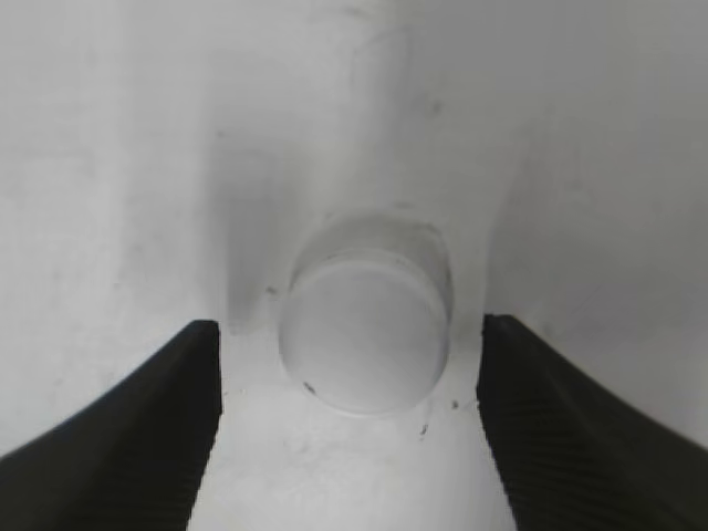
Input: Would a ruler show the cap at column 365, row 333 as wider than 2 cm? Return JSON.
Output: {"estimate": true}
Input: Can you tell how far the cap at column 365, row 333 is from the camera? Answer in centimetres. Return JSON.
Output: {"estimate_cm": 12.2}
